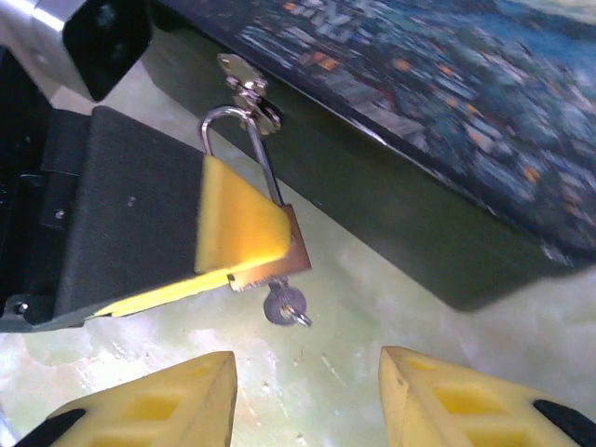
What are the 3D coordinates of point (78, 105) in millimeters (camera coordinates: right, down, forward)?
(-152, -81, 246)

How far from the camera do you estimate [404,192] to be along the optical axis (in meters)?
0.118

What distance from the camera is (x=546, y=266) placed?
0.095 metres

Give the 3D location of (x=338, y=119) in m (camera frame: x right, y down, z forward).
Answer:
(0.012, -0.032, 0.112)

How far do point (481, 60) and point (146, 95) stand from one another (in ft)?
0.685

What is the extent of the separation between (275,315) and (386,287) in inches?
2.79

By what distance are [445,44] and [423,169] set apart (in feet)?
0.163

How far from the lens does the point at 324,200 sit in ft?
0.590

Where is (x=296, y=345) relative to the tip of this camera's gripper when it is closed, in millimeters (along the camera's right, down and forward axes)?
(-4, 22, 82)

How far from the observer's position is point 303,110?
123 mm

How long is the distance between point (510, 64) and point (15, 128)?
0.144m

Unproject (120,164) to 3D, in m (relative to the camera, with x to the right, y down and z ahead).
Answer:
(-0.049, -0.016, 0.099)

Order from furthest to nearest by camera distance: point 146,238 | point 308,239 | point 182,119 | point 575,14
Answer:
point 182,119
point 308,239
point 575,14
point 146,238

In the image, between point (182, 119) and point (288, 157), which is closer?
point (288, 157)

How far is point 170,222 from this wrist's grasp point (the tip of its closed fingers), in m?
0.053

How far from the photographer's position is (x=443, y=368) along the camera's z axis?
7.7cm

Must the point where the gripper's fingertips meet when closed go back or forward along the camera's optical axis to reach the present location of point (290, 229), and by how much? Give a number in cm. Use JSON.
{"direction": "forward", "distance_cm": 3.5}

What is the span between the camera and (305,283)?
0.185 m

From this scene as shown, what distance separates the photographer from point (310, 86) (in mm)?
116

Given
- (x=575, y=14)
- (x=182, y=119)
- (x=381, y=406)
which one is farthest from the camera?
(x=182, y=119)

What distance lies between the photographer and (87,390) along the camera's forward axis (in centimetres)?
18.0

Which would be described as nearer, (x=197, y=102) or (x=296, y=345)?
(x=296, y=345)

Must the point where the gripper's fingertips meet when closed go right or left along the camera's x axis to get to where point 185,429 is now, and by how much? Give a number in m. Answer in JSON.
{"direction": "left", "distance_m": 0.020}

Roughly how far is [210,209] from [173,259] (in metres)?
0.017

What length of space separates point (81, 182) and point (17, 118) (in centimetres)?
2.2

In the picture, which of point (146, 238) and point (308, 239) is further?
point (308, 239)

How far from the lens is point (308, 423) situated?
0.162 metres
